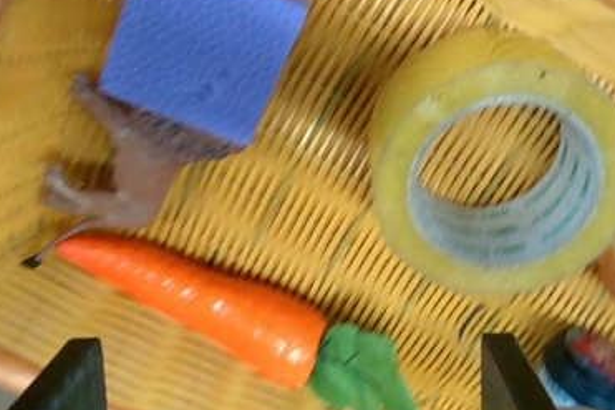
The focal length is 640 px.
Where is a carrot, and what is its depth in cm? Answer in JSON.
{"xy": [198, 304], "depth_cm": 31.7}
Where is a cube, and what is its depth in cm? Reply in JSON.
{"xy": [206, 25], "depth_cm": 22.3}
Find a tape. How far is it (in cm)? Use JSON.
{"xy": [506, 161], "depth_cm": 31.7}
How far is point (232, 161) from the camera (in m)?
0.316
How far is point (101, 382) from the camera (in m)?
0.150
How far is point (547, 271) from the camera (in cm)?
28.0
